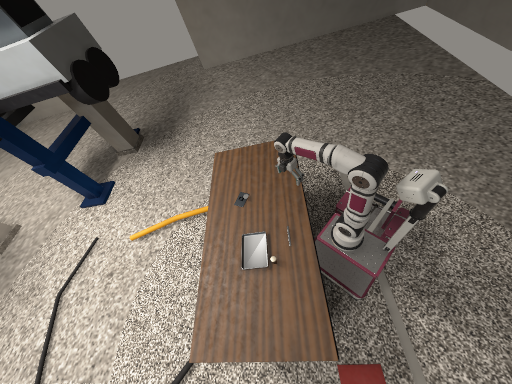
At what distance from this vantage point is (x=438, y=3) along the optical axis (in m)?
3.944

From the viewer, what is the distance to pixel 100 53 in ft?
8.218

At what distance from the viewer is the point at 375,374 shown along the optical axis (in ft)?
4.620

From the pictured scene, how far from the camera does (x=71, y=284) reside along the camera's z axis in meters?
2.443

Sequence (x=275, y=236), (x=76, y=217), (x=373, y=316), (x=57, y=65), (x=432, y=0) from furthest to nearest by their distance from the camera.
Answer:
(x=432, y=0), (x=76, y=217), (x=57, y=65), (x=373, y=316), (x=275, y=236)

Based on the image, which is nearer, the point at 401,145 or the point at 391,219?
the point at 391,219

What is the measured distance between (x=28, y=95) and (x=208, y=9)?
376.3cm

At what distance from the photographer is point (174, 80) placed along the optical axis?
5208 mm

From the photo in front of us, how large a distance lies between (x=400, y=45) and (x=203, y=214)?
4.575 m

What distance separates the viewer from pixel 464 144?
88.40 inches

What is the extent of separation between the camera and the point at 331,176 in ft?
7.957

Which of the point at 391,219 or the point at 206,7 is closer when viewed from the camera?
the point at 391,219

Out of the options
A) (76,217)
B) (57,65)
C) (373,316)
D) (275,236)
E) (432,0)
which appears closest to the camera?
(275,236)

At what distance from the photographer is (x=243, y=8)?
4204 mm

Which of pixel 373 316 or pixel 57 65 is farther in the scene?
pixel 57 65

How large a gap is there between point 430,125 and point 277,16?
3.891m

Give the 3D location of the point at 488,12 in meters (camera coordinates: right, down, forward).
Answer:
(3.611, -2.788, 3.100)

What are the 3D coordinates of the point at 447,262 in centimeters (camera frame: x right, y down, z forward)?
(161.1, 59.3, 167.9)

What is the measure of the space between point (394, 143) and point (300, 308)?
94.64 inches

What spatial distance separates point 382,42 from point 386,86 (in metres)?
1.499

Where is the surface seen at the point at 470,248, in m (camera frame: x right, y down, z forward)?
(1.822, 0.480, 1.696)

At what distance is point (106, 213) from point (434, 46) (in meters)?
5.982

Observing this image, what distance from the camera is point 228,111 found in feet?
12.378
